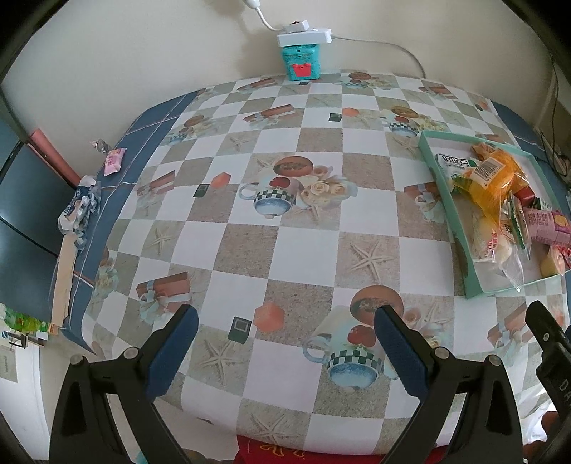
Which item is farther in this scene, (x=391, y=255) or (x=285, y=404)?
(x=391, y=255)

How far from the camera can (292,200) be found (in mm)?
255

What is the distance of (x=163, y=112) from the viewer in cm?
50.3

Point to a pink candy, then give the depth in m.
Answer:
(115, 161), 0.388 m

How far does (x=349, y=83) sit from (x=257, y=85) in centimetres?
21.3

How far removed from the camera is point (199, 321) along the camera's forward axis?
0.205 metres

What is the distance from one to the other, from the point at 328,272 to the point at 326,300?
2.7cm

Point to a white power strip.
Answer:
(304, 38)

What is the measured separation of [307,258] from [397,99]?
1.197ft

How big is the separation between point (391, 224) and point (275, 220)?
129mm

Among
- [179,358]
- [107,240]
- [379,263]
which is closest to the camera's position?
[179,358]

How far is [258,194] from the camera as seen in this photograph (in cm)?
26.9

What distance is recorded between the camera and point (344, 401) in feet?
0.474

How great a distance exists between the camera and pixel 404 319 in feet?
0.560

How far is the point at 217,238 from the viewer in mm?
251

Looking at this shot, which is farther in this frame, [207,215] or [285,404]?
[207,215]

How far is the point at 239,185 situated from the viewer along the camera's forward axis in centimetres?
28.3

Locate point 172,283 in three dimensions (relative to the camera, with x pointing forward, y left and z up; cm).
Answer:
(23.4, 13.6, -6.0)

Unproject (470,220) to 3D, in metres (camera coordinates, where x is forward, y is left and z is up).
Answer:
(0.195, -0.221, 0.018)
